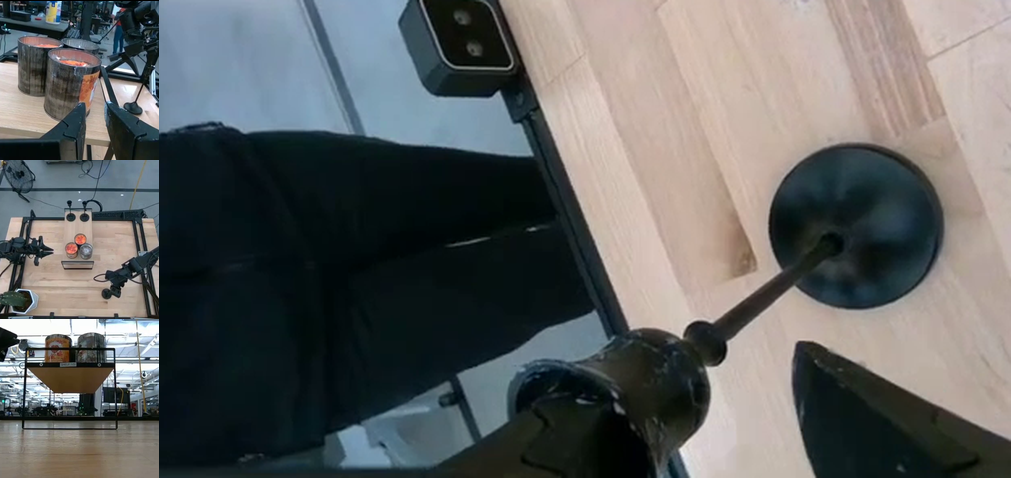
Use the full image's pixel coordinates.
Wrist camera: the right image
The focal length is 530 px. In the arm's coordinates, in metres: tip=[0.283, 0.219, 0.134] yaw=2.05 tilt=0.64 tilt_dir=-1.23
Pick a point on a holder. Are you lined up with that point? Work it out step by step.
Holder: pixel (854, 226)
Going straight down, the gripper lands at: (876, 252)
Gap right in the picture ≈ -0.009 m
Gap up in the picture ≈ 0.009 m
Picture right, in the arm's axes = (cos(yaw), sin(yaw)) = (cos(2.05), sin(2.05)) = (-0.461, 0.887)
Picture up, in the arm's axes = (-sin(yaw), cos(yaw)) = (-0.887, -0.461)
Move = gap right × picture right + gap up × picture up = -0.009 × (-0.461, 0.887) + 0.009 × (-0.887, -0.461) = (-0.004, -0.012) m
New position = tip + move = (0.283, 0.219) + (-0.004, -0.012) = (0.279, 0.207) m
Length of the move = √((-0.004)² + (-0.012)²) = 0.013 m
Lined up (within 0.02 m)? 0.013 < 0.02, so yes
